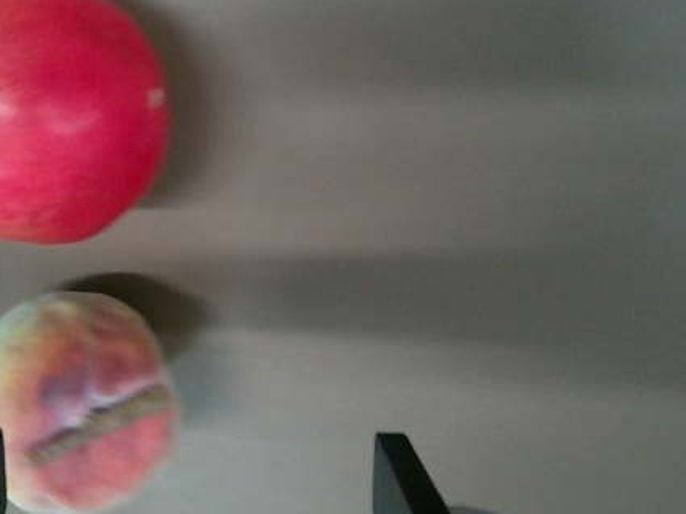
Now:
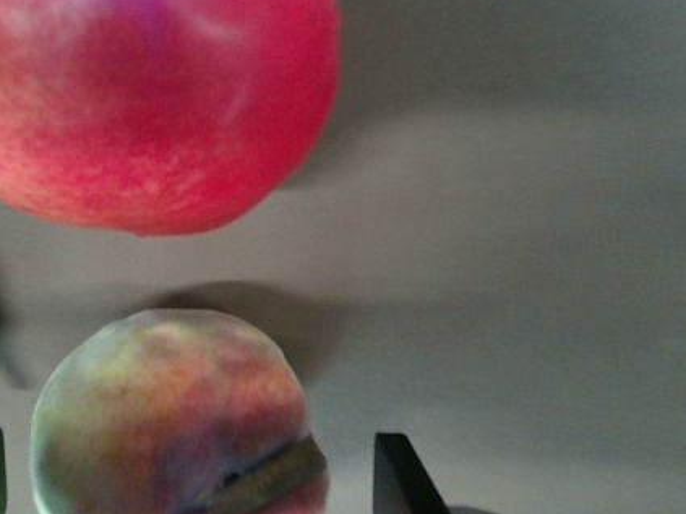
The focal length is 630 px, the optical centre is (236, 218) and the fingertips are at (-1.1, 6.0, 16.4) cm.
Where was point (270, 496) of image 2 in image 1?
[124, 423]
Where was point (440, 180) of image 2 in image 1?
[260, 206]
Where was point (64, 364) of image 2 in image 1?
out of view
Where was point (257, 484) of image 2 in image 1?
[115, 414]
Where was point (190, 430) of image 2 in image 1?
[68, 374]
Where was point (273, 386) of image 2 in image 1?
[131, 347]
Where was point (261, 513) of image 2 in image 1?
[118, 434]
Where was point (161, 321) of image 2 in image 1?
[58, 300]
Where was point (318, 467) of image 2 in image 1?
[164, 405]
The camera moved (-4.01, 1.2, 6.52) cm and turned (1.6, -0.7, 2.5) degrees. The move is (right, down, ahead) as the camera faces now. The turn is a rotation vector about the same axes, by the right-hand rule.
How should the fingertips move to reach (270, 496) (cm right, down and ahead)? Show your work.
In image 1: (124, 423)
Lens distortion: small
With the camera's turn undone = (124, 423) rotated by (-1.6, 0.7, -2.5) degrees = (140, 447)
Disparity in x = 140 - 270 = -130 px
Pixels from centre = 140 - 236 = -96 px
Depth = (focal length * move right - pixels from centre * move ahead) / disparity = (630 * (-4.01) - (-96) * 6.52) / (-130) = (-2526.3 - (-625.92)) / (-130) = -1900.38 / (-130) = 14.6 cm
Right of the camera = (x - centre x) * depth / focal length = (270 - 236) * 14.6 / 630 = 0.8 cm
Down from the camera = (y - centre y) * depth / focal length = (496 - 218) * 14.6 / 630 = 6.4 cm
Offset = (right, down, depth) - fingertips = (0.8, 6.4, 14.6) - (-1.1, 6.0, 16.4) = (1.9, 0.4, -1.8) cm
Between the fingers? yes
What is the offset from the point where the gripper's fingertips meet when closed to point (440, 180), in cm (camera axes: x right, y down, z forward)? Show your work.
In image 1: (260, 206)
Lens distortion: small
With the camera's turn undone = (260, 206) rotated by (-1.6, 0.7, -2.5) degrees = (268, 222)
Disparity in x = 268 - 440 = -172 px
Pixels from centre = 268 - 236 = 32 px
Depth = (focal length * move right - pixels from centre * move ahead) / disparity = (630 * (-4.01) - 32 * 6.52) / (-172) = (-2526.3 - 208.64) / (-172) = -2734.94 / (-172) = 15.9 cm
Right of the camera = (x - centre x) * depth / focal length = (440 - 236) * 15.9 / 630 = 5.1 cm
Down from the camera = (y - centre y) * depth / focal length = (180 - 218) * 15.9 / 630 = -1.0 cm
Offset = (right, down, depth) - fingertips = (5.1, -1.0, 15.9) - (-1.1, 6.0, 16.4) = (6.2, -7.0, -0.5) cm
Between the fingers? no
